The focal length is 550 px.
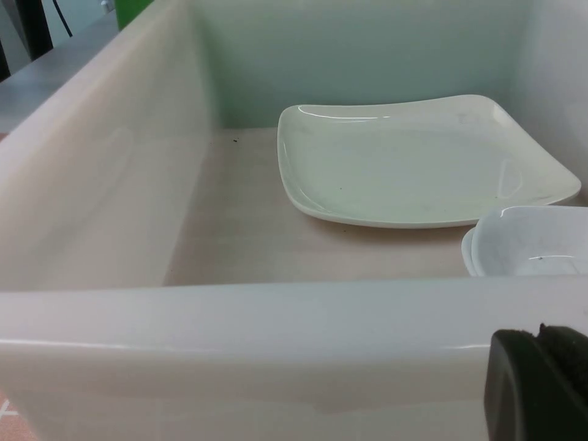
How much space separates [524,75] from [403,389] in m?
0.503

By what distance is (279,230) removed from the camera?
43.3 centimetres

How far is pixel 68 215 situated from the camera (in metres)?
0.268

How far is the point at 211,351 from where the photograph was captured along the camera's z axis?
0.441 feet

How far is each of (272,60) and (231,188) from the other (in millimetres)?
154

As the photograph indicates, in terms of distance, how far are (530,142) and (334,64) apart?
0.685 ft

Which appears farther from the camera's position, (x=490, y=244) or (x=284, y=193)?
(x=284, y=193)

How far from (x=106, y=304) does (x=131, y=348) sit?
0.020 meters

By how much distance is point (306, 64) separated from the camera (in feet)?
1.860

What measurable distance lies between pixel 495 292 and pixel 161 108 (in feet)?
1.086

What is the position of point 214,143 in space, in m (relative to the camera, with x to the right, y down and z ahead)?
(-0.081, -0.078, 0.571)

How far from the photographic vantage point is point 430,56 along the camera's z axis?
1.863 ft

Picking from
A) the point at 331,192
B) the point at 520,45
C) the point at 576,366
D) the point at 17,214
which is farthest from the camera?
the point at 520,45

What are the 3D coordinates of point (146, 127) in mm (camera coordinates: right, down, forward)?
(-100, -63, 385)

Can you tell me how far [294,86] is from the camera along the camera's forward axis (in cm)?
58.0

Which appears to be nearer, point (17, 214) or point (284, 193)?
point (17, 214)

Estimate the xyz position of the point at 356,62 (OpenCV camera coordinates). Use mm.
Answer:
(65, -163, 568)

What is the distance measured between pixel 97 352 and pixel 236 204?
336 mm

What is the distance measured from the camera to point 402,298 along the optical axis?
0.142 m

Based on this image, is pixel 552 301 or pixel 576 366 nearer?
pixel 576 366

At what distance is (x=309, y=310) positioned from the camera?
142 mm

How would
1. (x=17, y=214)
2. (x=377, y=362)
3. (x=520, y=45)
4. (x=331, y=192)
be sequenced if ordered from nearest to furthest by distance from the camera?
(x=377, y=362) → (x=17, y=214) → (x=331, y=192) → (x=520, y=45)

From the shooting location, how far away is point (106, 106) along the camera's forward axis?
321mm
